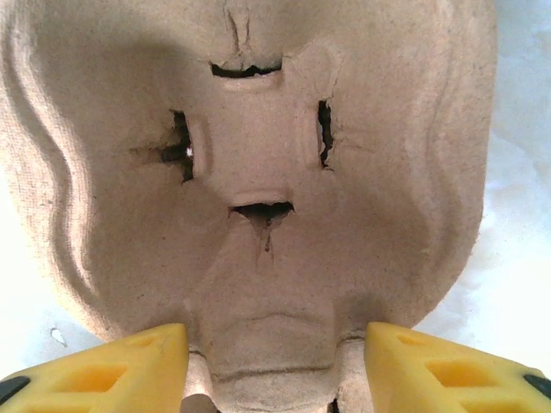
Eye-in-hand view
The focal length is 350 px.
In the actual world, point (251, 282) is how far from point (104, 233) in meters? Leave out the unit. 0.039
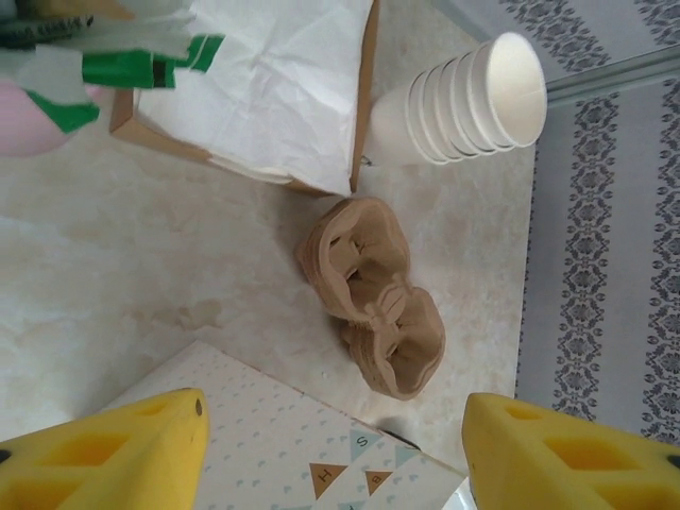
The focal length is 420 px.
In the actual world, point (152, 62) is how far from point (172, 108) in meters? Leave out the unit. 0.164
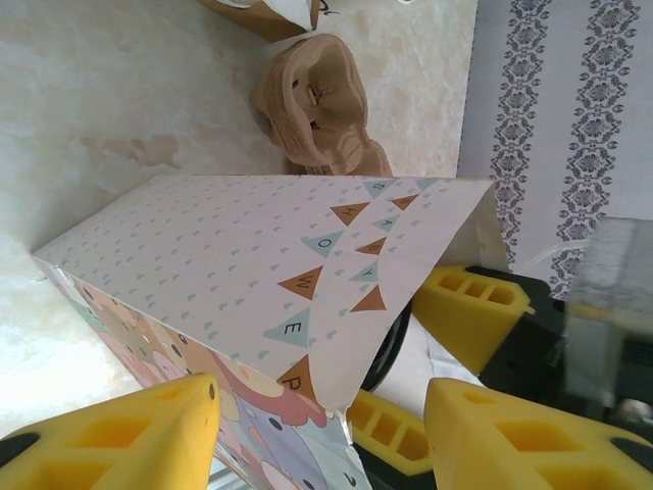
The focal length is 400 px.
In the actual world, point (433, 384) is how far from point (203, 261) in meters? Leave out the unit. 0.127
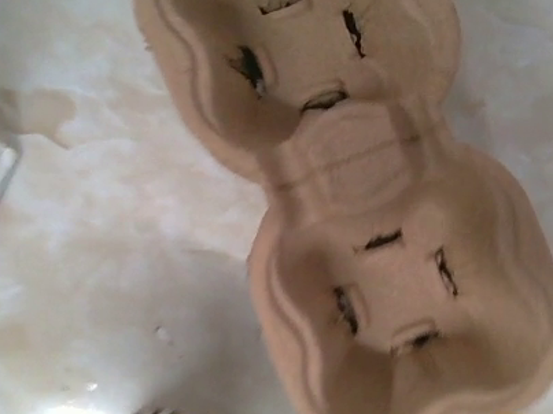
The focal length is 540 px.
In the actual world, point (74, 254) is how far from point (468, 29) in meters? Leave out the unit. 0.228
